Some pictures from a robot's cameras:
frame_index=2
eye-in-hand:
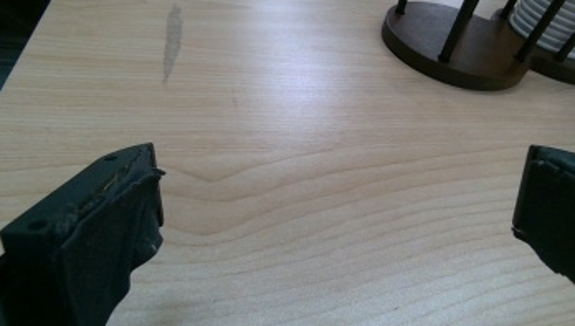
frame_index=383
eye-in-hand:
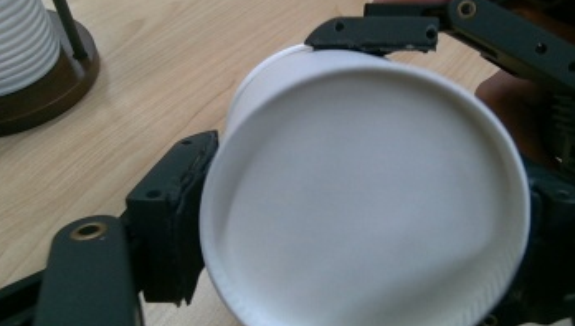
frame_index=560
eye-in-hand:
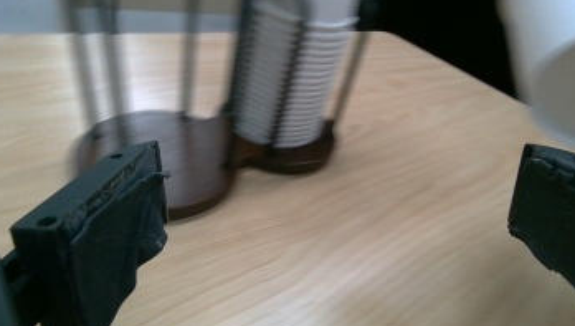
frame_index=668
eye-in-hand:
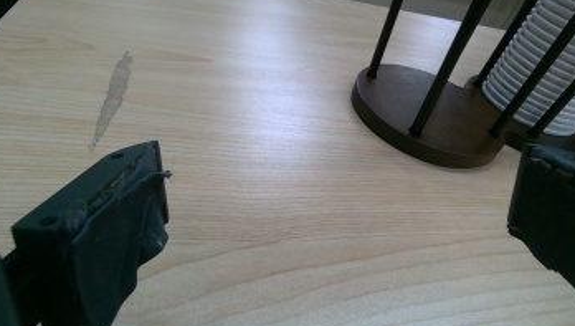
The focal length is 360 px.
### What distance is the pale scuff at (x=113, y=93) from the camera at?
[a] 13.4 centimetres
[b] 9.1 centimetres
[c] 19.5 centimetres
c

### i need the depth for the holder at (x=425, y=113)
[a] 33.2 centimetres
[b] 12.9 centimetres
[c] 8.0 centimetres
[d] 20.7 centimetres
d

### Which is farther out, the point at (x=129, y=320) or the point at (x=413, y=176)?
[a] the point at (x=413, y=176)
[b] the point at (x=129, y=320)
a

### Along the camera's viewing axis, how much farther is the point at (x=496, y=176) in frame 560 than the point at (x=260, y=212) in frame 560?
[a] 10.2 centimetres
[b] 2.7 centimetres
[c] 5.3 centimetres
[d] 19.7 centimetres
a

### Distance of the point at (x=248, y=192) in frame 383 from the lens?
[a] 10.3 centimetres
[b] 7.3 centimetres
b

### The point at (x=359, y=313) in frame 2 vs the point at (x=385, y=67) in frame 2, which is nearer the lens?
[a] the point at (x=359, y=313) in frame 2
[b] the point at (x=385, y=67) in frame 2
a

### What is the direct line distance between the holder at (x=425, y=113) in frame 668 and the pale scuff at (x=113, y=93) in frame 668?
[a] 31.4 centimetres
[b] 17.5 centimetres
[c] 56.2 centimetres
b

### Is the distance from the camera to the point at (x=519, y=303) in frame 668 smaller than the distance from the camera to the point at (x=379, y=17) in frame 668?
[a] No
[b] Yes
b

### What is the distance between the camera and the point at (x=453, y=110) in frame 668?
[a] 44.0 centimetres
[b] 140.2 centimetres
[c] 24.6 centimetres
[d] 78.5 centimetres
c

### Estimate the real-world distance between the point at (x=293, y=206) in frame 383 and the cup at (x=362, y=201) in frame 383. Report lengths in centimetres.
1.4 centimetres

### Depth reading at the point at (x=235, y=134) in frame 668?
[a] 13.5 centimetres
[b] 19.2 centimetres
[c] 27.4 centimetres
b

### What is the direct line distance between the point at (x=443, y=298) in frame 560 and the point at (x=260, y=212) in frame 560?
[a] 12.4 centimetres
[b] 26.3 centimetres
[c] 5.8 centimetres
a

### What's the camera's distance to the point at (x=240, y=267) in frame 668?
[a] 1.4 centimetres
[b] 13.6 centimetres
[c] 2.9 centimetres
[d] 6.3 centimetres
b

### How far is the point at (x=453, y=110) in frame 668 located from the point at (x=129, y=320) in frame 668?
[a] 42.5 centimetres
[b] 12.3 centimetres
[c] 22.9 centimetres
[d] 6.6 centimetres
c

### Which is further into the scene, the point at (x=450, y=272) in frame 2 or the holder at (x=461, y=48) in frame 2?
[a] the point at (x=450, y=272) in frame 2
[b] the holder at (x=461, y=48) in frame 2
b

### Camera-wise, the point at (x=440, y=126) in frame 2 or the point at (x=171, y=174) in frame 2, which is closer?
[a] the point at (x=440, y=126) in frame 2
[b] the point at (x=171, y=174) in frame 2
b

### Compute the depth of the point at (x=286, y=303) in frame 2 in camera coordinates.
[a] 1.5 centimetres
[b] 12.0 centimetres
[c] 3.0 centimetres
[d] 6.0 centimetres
b

